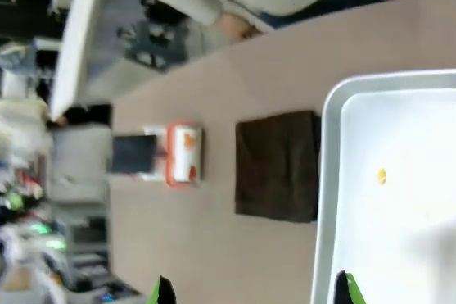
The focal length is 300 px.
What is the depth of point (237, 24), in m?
0.611
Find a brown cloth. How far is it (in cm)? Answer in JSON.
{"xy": [277, 147], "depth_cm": 45.3}
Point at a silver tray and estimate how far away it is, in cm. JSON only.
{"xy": [417, 237], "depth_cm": 32.1}
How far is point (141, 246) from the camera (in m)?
0.773
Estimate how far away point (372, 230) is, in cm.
36.2
